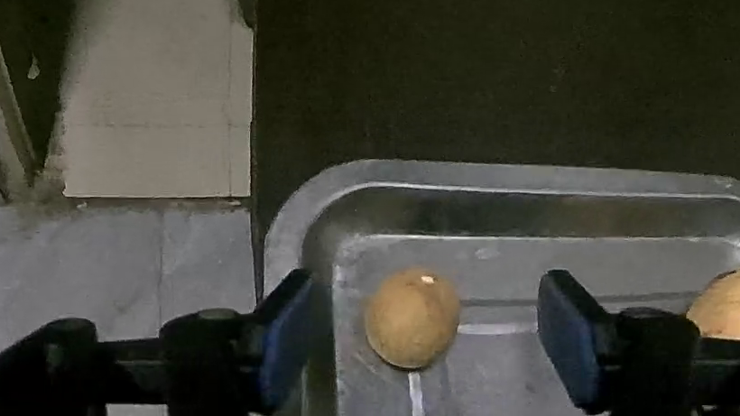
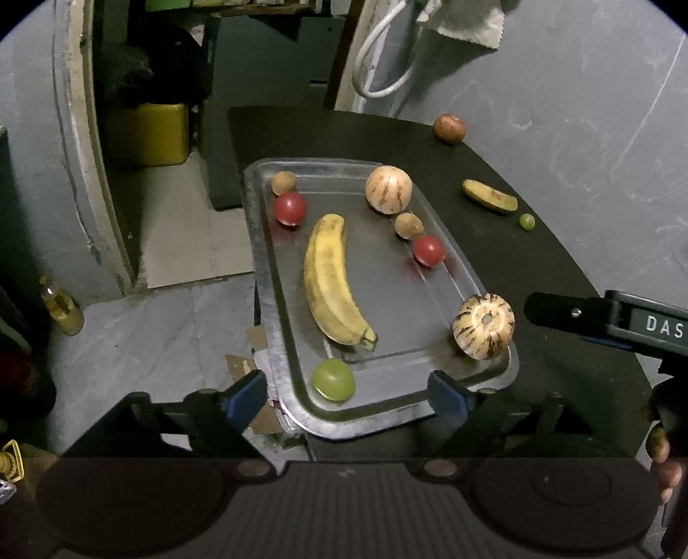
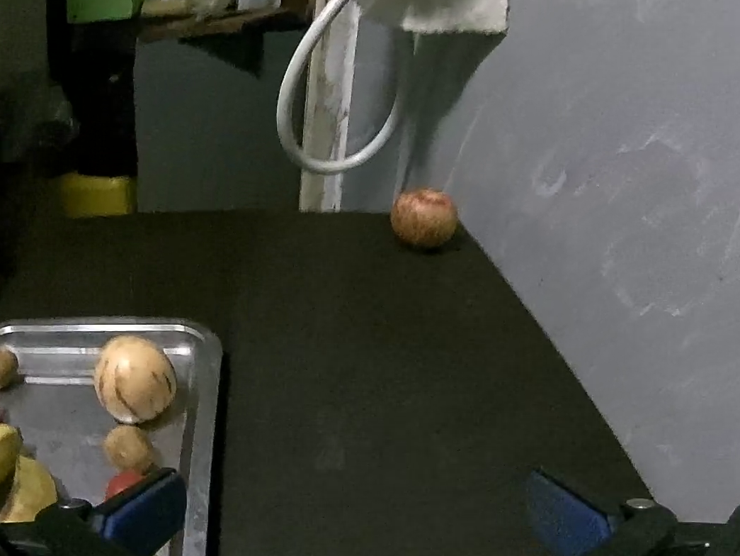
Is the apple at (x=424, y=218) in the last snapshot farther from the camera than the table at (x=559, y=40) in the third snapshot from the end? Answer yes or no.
yes
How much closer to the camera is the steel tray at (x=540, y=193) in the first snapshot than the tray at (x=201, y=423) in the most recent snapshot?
3.3 in
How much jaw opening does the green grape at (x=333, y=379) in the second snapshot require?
around 1.2 in
